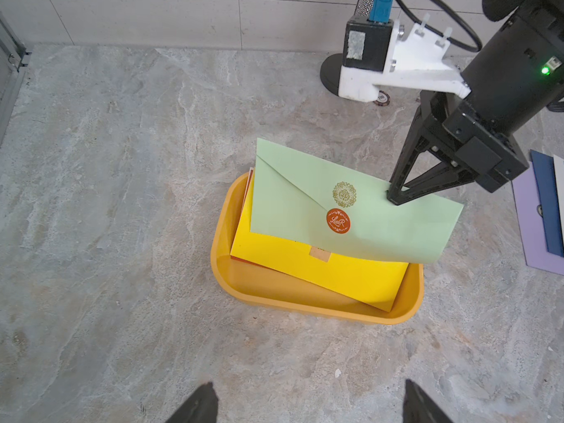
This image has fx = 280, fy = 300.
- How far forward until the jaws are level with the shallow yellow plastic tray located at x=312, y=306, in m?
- 0.183 meters.
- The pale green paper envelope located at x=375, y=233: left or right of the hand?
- Right.
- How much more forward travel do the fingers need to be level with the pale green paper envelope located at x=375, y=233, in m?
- 0.206 meters.
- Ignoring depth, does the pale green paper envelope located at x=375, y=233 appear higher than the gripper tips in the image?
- Yes.
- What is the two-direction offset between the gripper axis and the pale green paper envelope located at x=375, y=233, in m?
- Right 0.069 meters, down 0.048 meters.
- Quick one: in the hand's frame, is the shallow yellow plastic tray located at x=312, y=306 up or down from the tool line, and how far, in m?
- Down 0.124 meters.
